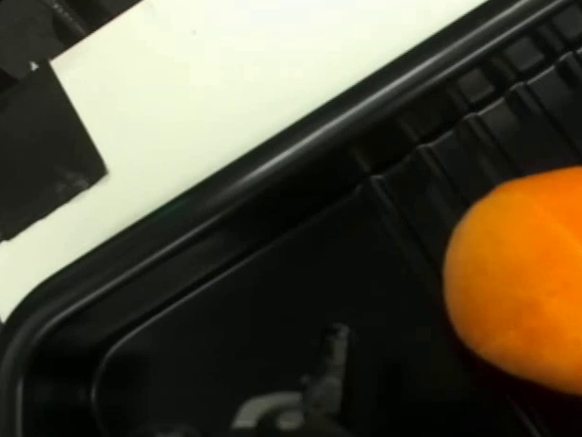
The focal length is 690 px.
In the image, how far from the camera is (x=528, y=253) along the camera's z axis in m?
0.144

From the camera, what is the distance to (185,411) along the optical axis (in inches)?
7.98

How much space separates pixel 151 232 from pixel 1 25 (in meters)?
0.152

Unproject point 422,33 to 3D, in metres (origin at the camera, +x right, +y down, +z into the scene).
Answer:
(0.041, -0.058, 0.217)

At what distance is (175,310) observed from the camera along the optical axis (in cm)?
21.0

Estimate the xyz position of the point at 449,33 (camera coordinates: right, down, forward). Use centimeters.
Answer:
(4.2, -4.9, 18.3)

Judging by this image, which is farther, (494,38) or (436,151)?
(436,151)

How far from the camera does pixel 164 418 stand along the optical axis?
0.668 feet

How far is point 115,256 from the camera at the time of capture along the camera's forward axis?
0.192 m

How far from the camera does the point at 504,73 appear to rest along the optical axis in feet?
0.633

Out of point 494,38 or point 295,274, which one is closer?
point 494,38

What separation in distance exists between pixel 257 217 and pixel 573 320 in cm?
9.1

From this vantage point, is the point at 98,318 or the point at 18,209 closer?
the point at 98,318

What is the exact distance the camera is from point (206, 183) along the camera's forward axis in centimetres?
19.1

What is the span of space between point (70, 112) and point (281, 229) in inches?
3.44

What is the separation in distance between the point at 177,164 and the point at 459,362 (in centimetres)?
10.8

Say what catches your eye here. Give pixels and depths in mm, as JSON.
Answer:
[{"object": "orange plush toy", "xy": [573, 282], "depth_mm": 139}, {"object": "black tray", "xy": [268, 169], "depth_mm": 187}]

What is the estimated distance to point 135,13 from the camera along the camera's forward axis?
249 millimetres
